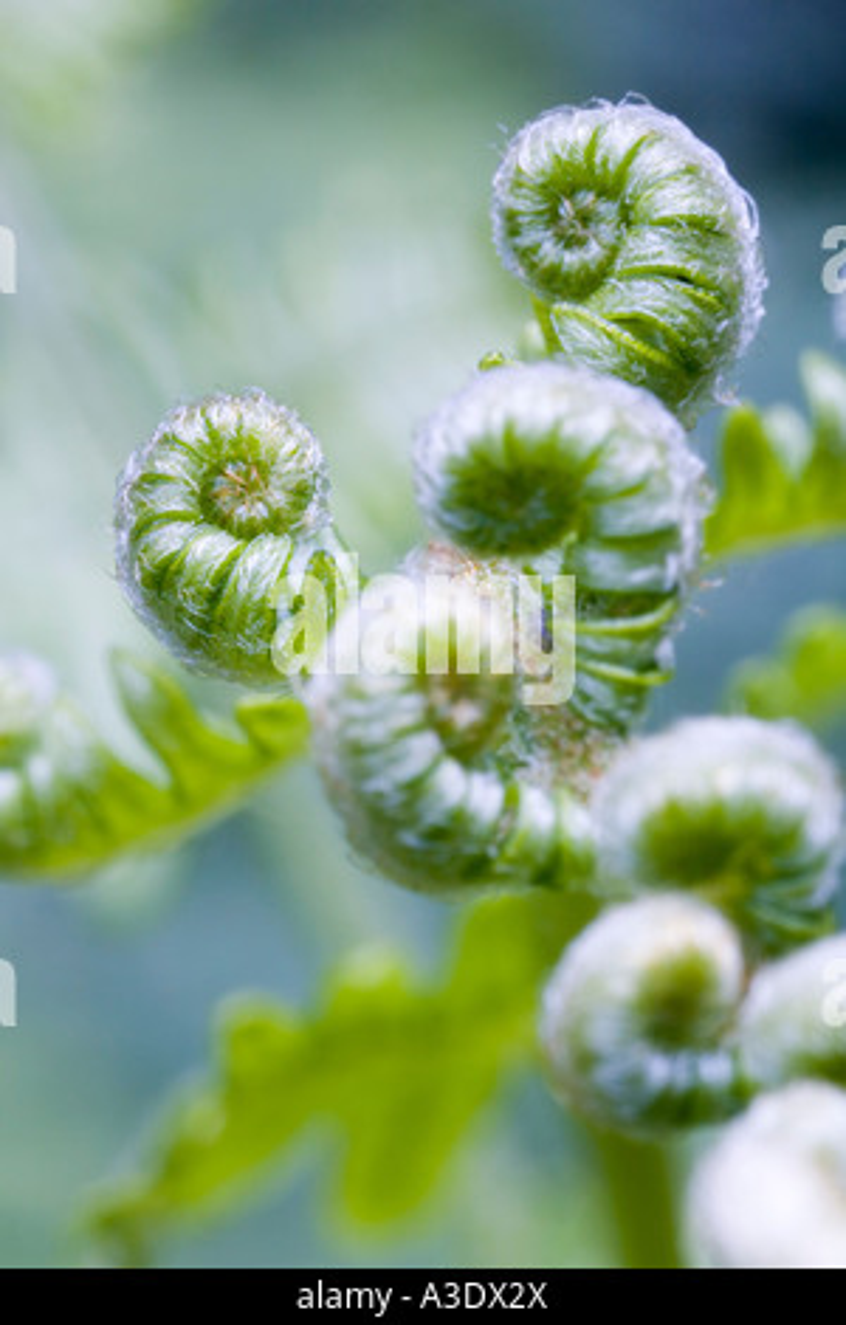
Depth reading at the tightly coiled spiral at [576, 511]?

0.096 meters

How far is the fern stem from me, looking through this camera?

0.133 meters

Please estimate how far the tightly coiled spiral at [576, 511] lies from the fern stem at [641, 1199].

0.046 meters

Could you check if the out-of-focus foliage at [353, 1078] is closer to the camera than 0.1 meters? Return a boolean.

false

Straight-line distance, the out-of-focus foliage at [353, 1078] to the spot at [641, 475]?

0.067 meters

